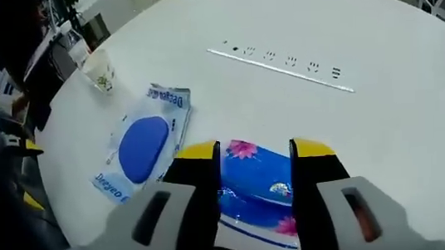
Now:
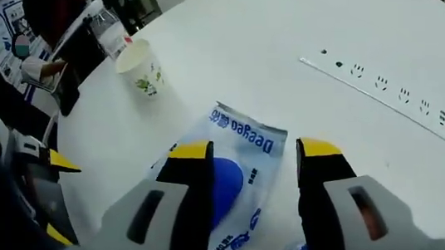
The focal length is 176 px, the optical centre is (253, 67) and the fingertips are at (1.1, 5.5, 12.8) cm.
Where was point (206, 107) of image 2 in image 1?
[145, 89]
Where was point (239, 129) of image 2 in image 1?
[164, 96]
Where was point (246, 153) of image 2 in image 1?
[169, 110]
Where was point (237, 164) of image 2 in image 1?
[164, 119]
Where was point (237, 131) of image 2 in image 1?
[163, 98]
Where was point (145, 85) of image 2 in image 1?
[104, 81]
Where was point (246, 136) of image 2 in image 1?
[168, 99]
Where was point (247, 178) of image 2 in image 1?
[171, 127]
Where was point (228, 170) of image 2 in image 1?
[158, 124]
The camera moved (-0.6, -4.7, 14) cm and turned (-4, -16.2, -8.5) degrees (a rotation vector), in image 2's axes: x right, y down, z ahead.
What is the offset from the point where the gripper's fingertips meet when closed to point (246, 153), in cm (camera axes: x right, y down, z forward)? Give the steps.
Match in image 1: (169, 110)
Lens distortion: large, but it has little effect on this depth
Without the rotation = (169, 110) rotated by (4, 16.2, 8.5) degrees = (221, 86)
Parallax in y = 86 - 153 = -67 px
Pixels from centre = 86 - 67 = 19 px
Depth = (focal length · move down - pixels from centre · move ahead) / parallax = (176 · (-4.7) - 19 · 14) / (-67) = (-827.2 - 266) / (-67) = -1093.2 / (-67) = 16.3 cm
Right of the camera ≈ -0.7 cm
Down from the camera ≈ 8.8 cm
From the fingertips = (right, down, depth) - fingertips = (-0.7, 8.8, 16.3) - (1.1, 5.5, 12.8) = (-1.8, 3.3, 3.5) cm
If I closed now, would that point be between the fingertips? no
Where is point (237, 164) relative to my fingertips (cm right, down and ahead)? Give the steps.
Match in image 1: (164, 119)
Lens distortion: too large to triangulate
Depth ≈ 15.9 cm
Right of the camera ≈ -1.7 cm
Down from the camera ≈ 10.0 cm
From the fingertips = (right, down, depth) - fingertips = (-1.7, 10.0, 15.9) - (1.1, 5.5, 12.8) = (-2.8, 4.5, 3.1) cm
If I closed now, would that point be between the fingertips? no
